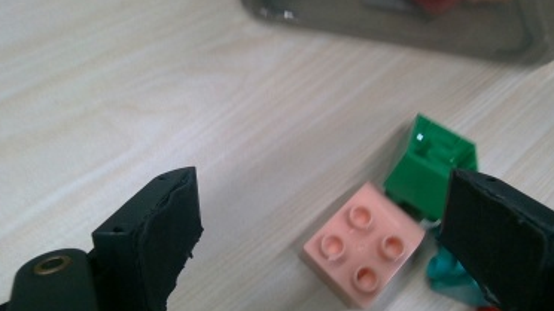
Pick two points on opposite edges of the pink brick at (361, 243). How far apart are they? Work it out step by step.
Physical size ≈ 3.1 cm
Edge pixels: (333, 215), (392, 274)
Size in the image = √((392 - 333)² + (274 - 215)²) = 83 px
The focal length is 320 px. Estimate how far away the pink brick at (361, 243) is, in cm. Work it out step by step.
Distance from the camera = focal length × physical size / size in the image = 320 × 3.1 / 83 = 12.0 cm
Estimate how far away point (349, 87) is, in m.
0.177
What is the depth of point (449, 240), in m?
0.089
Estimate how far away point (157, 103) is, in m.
0.162
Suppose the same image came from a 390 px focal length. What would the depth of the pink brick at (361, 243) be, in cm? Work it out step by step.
Distance from the camera = focal length × physical size / size in the image = 390 × 3.1 / 83 = 14.6 cm
